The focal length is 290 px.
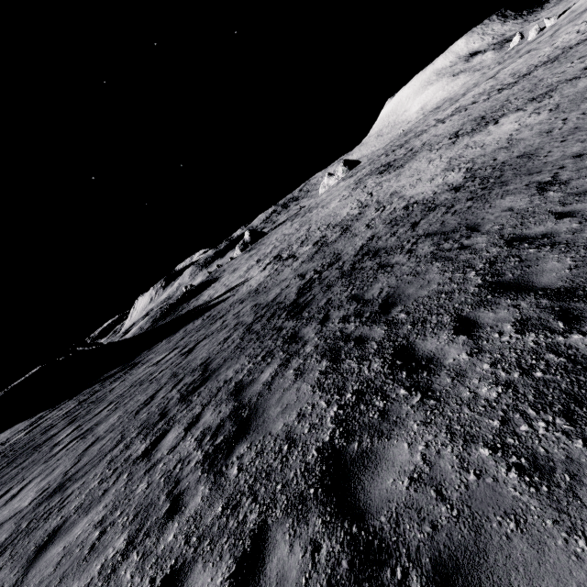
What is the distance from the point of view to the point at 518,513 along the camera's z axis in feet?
7.14

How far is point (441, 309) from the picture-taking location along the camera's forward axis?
5434mm

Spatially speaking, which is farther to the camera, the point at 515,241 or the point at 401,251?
the point at 401,251

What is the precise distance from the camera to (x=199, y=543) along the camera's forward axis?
347cm

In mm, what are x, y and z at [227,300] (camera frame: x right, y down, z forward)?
(-6001, 630, 26859)

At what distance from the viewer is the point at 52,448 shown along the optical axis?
1105cm

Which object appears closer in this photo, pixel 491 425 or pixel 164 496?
pixel 491 425

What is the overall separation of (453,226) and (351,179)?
65.5m

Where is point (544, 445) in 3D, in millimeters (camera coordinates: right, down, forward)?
(2133, 1291, 2496)

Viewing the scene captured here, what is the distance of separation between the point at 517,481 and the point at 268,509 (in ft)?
8.33

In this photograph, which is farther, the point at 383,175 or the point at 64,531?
the point at 383,175

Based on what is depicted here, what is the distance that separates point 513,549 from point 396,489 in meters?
0.97

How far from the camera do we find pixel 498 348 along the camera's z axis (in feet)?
12.4

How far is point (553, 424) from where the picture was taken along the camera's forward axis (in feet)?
8.56

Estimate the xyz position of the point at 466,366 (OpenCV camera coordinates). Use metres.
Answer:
(2.24, 0.95, 3.81)

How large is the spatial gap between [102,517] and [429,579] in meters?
5.51

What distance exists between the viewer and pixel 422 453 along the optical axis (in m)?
3.02

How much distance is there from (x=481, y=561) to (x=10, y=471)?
15.8m

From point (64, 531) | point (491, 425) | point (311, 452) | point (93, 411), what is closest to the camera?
point (491, 425)

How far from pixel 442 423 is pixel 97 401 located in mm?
17126

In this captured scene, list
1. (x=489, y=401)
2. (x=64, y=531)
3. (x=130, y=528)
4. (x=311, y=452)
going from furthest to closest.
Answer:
(x=64, y=531) → (x=130, y=528) → (x=311, y=452) → (x=489, y=401)

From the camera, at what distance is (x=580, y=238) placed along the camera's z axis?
5.13 m

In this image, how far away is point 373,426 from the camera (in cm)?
370
